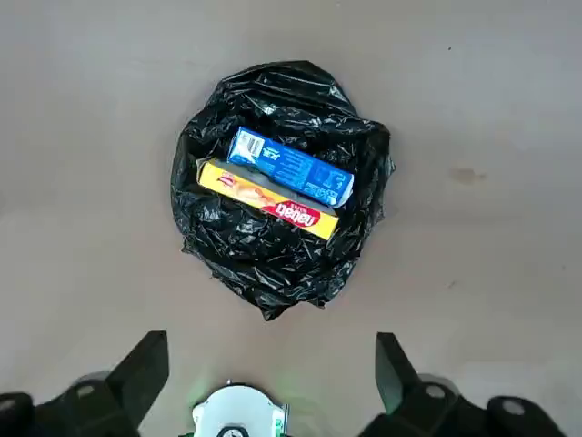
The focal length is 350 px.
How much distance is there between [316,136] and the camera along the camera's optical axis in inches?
20.17

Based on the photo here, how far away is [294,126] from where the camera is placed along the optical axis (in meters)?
0.500

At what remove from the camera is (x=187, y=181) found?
1.721ft

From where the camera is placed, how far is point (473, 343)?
697 millimetres

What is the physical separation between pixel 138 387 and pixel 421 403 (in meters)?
0.087

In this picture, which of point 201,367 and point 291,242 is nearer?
point 291,242

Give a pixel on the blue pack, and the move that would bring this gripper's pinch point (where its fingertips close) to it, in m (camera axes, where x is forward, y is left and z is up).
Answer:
(289, 167), offset (0.344, -0.004, 0.130)

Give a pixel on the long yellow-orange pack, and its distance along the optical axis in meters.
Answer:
(268, 201), 0.481 meters

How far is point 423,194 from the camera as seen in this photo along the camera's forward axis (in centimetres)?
58.6

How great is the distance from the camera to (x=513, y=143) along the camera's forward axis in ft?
1.836

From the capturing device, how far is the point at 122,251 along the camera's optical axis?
1.984 feet

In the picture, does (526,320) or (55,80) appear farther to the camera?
(526,320)

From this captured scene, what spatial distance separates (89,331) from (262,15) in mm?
623

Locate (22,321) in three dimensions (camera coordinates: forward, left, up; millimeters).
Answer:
(648, 501, -182)

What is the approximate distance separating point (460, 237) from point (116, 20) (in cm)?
63.0

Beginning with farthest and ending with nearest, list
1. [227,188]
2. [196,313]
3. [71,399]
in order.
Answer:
1. [196,313]
2. [227,188]
3. [71,399]

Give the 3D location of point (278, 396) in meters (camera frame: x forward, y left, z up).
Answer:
(0.729, 0.029, -0.359)

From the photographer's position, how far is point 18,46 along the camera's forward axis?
49.0 centimetres

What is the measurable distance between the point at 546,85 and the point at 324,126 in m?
0.351
